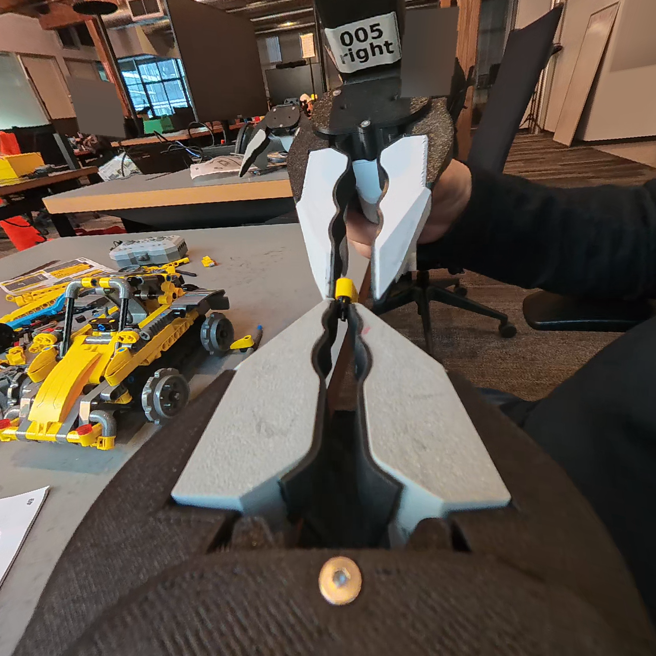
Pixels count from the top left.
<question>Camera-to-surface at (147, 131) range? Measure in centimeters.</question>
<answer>roughly 463.2 cm</answer>
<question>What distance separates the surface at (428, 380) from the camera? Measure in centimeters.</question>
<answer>roughly 9.0 cm</answer>
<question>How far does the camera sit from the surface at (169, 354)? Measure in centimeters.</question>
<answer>roughly 29.2 cm</answer>
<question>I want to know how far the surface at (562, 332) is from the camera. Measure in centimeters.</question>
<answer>roughly 137.2 cm</answer>
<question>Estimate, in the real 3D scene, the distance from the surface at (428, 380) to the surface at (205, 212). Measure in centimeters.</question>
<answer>roughly 76.9 cm</answer>
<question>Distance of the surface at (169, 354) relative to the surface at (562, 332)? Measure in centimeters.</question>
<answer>roughly 153.0 cm</answer>
